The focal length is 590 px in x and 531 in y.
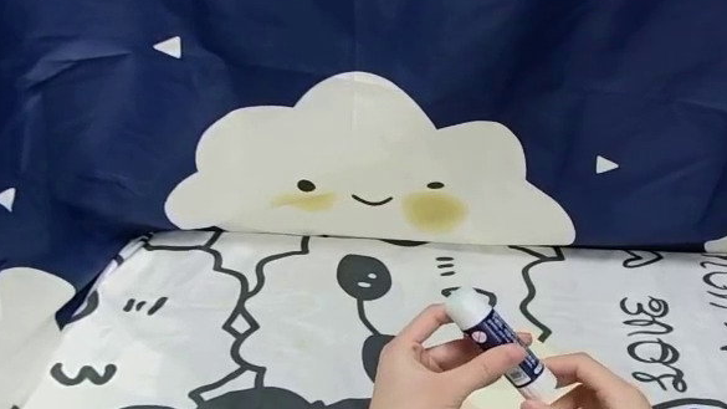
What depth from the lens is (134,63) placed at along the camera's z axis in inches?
24.82

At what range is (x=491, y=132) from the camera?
597 millimetres

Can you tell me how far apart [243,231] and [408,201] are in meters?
0.233

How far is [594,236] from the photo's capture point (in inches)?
26.17

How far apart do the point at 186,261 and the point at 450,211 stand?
1.050 ft

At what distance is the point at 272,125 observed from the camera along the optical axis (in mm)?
650

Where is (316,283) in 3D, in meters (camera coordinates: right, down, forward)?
(-0.052, 0.102, 0.707)

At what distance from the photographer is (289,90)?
617 mm

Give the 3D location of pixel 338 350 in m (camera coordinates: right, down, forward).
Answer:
(-0.026, 0.165, 0.609)

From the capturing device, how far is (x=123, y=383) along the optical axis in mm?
616

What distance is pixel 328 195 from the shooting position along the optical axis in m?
0.727

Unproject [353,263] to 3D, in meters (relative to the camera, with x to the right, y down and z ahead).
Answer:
(-0.011, 0.080, 0.734)

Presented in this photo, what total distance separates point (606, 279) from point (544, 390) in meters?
0.357

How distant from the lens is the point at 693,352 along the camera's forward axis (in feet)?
1.798

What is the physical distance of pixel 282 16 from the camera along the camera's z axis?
568 mm
